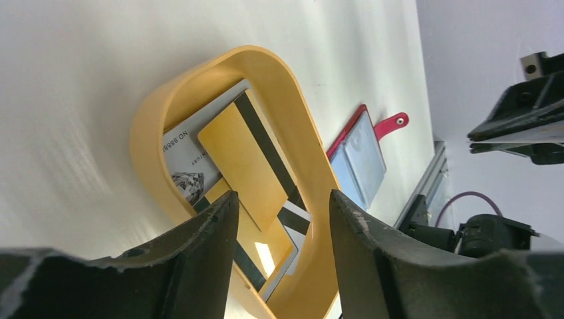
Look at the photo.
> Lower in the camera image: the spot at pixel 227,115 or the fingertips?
The fingertips.
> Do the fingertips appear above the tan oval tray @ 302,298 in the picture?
Yes.
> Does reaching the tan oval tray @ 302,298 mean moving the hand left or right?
Right.
